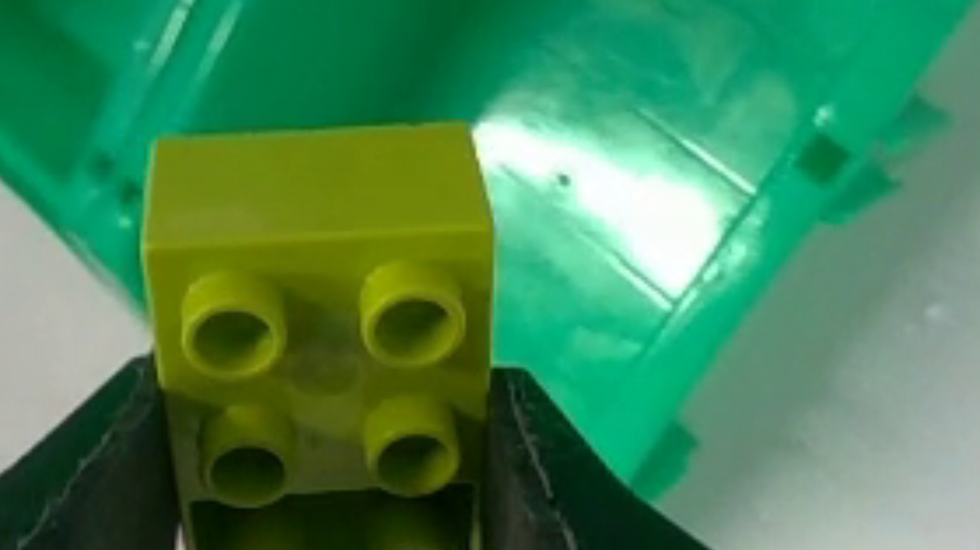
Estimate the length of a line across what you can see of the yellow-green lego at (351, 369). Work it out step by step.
True size ≈ 3.1 cm
Edge pixels: (164, 379), (489, 362)
Apparent size = √((489 - 164)² + (379 - 362)²) = 325 px
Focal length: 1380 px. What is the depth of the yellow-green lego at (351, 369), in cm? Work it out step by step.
Depth = focal length × true size / apparent size = 1380 × 3.1 / 325 = 13.2 cm
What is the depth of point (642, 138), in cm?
30.7
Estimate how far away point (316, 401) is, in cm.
13.2
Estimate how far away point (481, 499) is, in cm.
13.9
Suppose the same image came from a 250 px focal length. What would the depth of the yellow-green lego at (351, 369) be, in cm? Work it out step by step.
Depth = focal length × true size / apparent size = 250 × 3.1 / 325 = 2.4 cm
